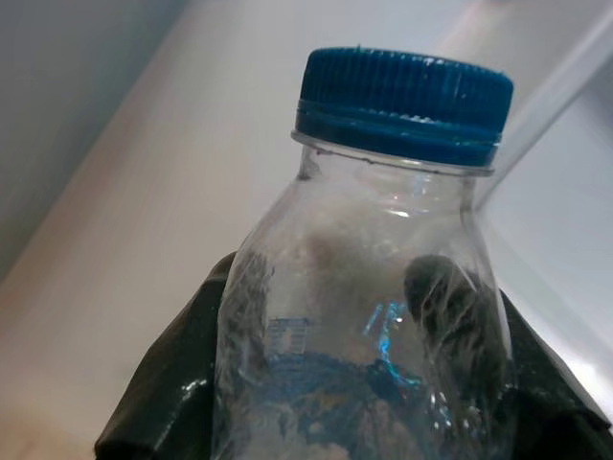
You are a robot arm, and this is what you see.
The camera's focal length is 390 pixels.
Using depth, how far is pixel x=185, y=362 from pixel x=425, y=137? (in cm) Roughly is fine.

5 cm

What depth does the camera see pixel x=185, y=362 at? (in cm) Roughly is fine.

6 cm

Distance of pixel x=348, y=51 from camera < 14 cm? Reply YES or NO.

YES

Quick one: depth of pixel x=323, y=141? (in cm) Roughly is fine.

7 cm

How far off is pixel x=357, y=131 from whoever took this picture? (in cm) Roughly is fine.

6 cm

